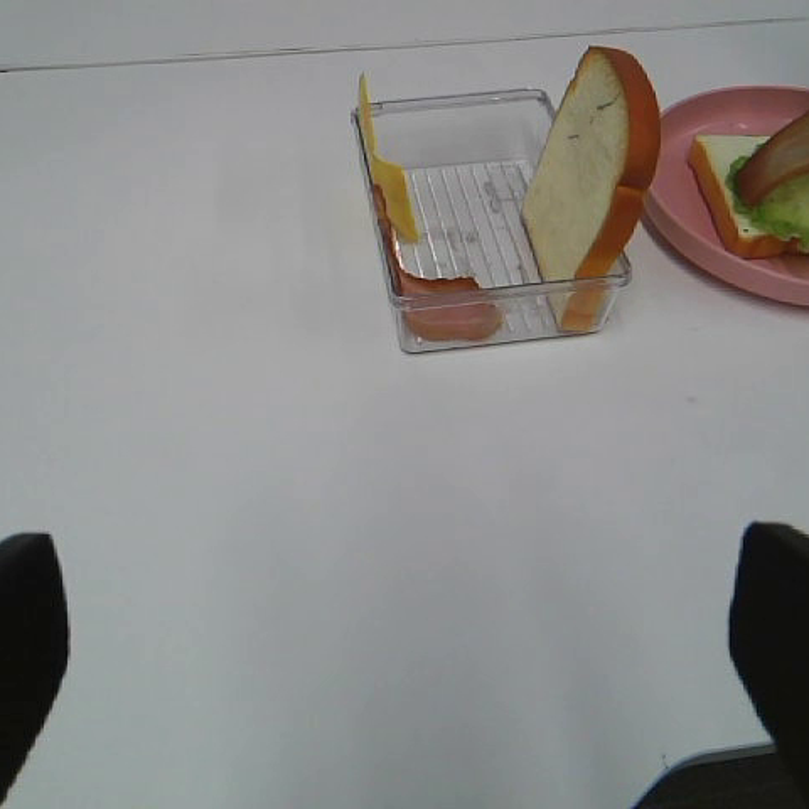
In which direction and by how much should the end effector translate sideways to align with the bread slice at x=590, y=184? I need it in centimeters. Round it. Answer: right by 11 centimeters
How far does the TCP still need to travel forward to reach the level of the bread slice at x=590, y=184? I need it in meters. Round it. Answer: approximately 0.35 meters
